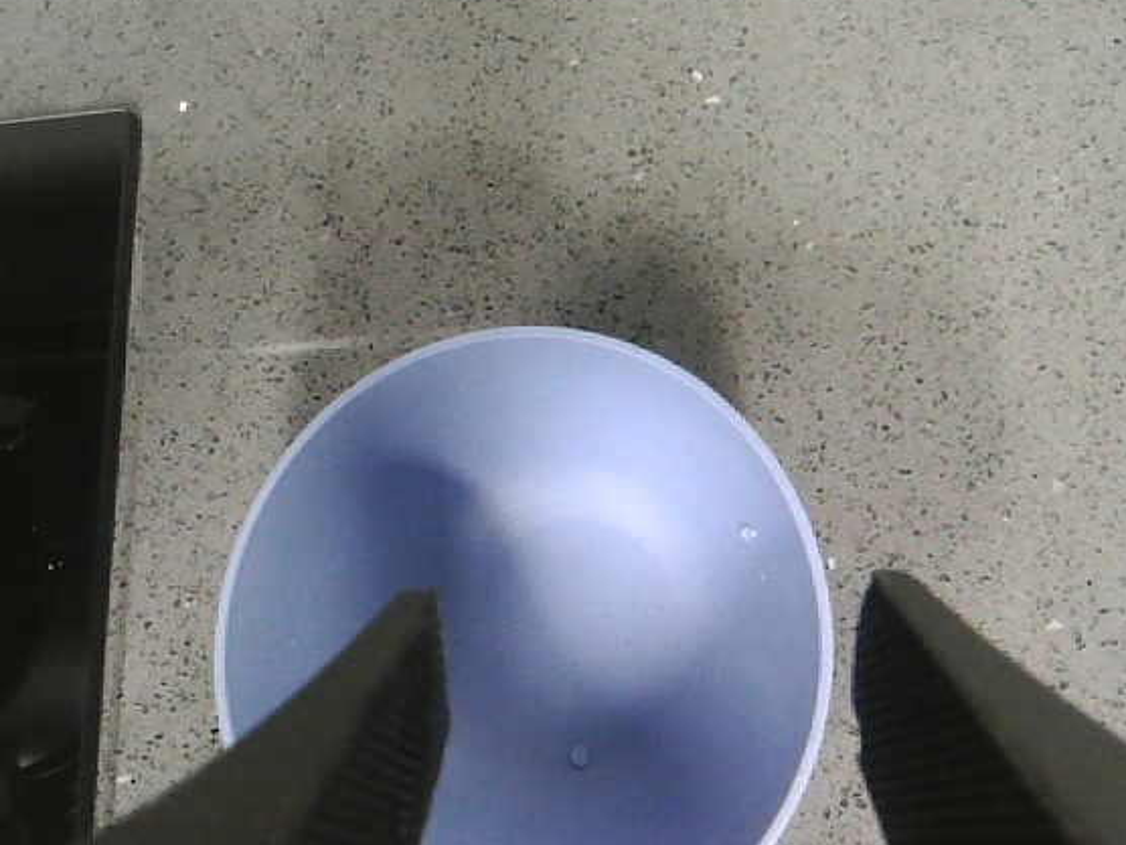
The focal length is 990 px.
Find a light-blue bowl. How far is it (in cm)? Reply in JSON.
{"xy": [610, 533], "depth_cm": 29.7}
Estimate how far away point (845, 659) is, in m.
0.29
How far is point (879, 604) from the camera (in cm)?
10.6
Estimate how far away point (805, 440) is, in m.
0.31
